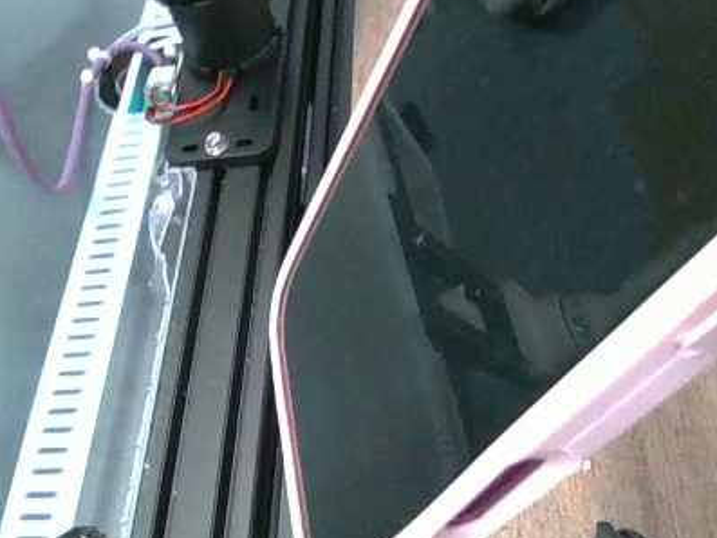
Operator: From this vantage point, how far off is pixel (302, 183) (inches)?
Robot: 17.0 in
Operator: Give me the range from the camera to the pink phone case at (616, 408). Answer in inches.
Robot: 2.8 in
Operator: Need to know the nearer one: pixel (260, 132) or pixel (578, 390).
Robot: pixel (578, 390)
